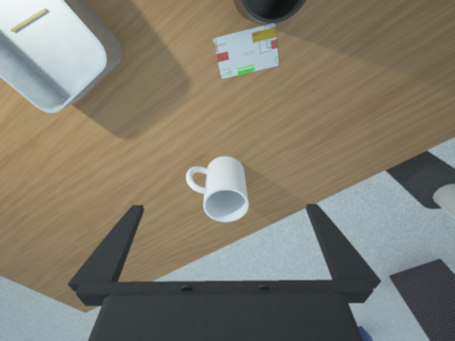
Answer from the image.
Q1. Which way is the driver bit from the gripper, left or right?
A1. Left

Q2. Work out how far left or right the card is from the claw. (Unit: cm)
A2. Right 3.2 cm

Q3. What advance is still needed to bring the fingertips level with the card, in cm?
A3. 25.1 cm

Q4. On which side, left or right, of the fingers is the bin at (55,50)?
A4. Left

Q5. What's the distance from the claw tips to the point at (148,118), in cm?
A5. 28.0 cm

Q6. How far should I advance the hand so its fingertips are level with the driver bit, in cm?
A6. 24.6 cm

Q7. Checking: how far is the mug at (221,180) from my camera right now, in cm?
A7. 35.8 cm

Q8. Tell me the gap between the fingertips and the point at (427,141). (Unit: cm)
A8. 44.8 cm

